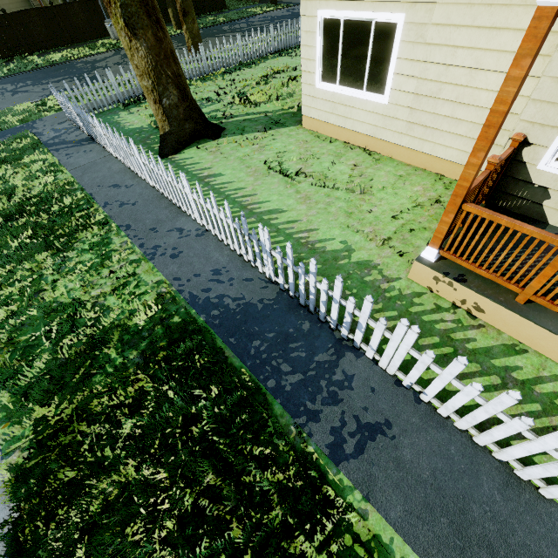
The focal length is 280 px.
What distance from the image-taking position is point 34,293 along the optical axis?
4.91 m

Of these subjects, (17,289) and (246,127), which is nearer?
(17,289)

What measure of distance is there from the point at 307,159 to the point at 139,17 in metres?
4.67

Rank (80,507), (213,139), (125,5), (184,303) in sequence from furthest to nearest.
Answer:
(213,139), (125,5), (184,303), (80,507)

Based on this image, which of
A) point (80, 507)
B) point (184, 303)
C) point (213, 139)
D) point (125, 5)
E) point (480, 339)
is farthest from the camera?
point (213, 139)

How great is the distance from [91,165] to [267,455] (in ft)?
28.2

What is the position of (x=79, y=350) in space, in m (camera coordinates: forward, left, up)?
(4.09, 2.92, -1.04)

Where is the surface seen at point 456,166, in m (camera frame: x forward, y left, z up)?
(5.58, -3.55, 2.26)

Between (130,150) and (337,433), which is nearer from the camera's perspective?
(337,433)

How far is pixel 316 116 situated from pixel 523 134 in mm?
4814

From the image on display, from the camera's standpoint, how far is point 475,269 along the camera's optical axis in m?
3.60

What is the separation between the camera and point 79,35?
20266mm

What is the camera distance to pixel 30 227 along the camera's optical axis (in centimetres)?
610

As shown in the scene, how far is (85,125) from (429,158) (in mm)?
9633

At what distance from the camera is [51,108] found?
1146cm

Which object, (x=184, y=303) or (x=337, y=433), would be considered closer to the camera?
(x=337, y=433)

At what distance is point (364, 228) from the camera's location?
507 centimetres

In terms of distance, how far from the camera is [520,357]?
3410 mm

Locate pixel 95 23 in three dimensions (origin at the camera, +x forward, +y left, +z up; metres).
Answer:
(20.52, 13.50, 18.75)

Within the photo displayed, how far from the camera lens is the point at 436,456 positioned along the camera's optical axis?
2887 mm

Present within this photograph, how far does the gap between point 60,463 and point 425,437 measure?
4.11 m

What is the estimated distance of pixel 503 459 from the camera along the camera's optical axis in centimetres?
276

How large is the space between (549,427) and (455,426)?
0.94 metres
